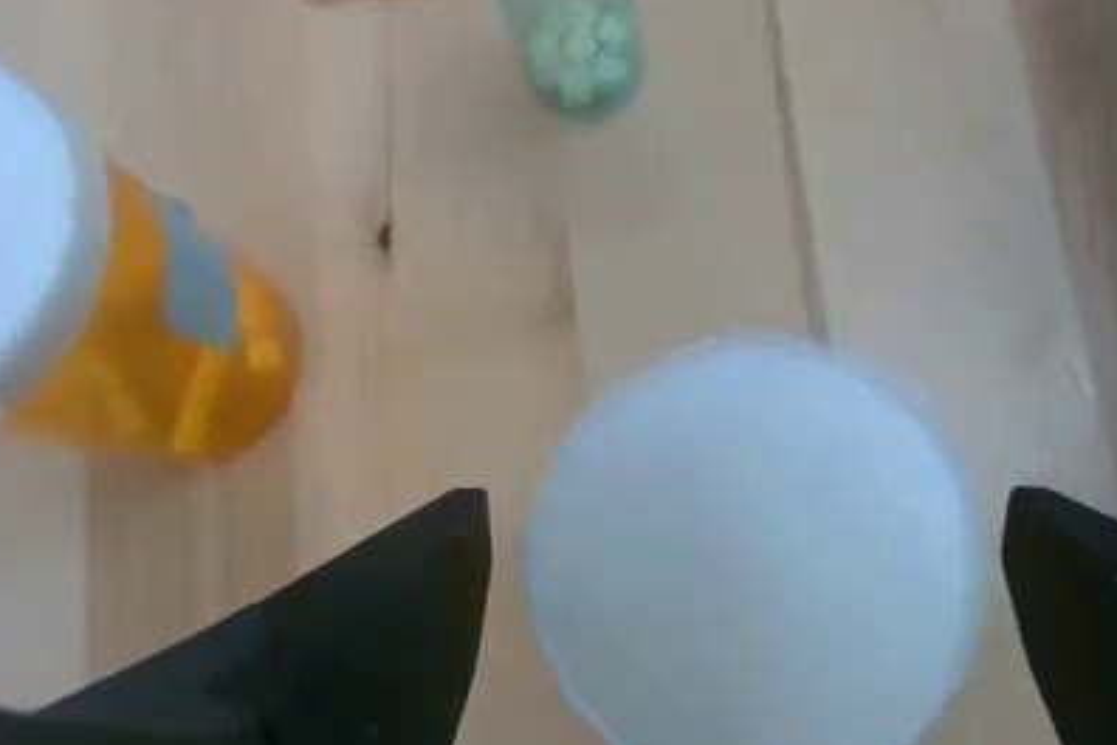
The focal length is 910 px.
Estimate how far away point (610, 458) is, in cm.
9.2
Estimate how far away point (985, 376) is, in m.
0.157
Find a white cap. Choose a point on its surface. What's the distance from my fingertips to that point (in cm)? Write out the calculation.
Where the fingertips would meet: pixel (749, 526), depth ≈ 10.9 cm
White cap: pixel (757, 560), depth ≈ 8.9 cm
Ahead = object depth − fingertip depth = 8.9 − 10.9 = -2.0 cm
Right of the fingertips ≈ -0.1 cm
Down from the fingertips ≈ 0.0 cm
Total distance = √(ahead² + right² + down²) = √((-2.0)² + (-0.1)² + 0.0²) = 2.0 cm
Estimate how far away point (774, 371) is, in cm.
9.2
